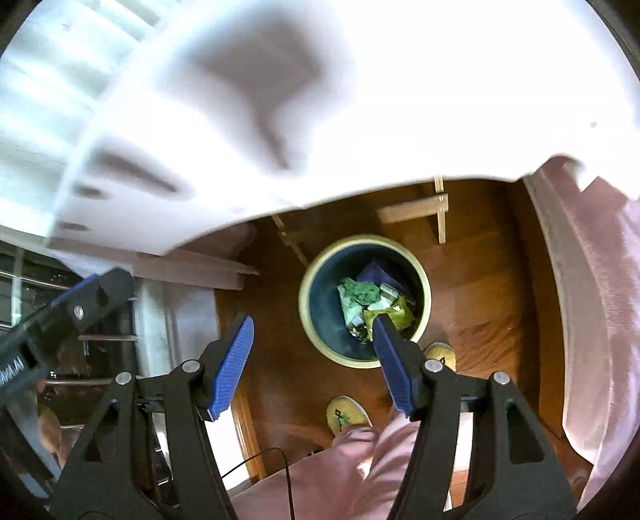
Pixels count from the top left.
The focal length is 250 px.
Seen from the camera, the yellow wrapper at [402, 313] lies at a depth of 47.3 centimetres.
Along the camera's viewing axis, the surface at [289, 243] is 60.9 centimetres out.
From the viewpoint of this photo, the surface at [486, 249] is 52.3 centimetres away.
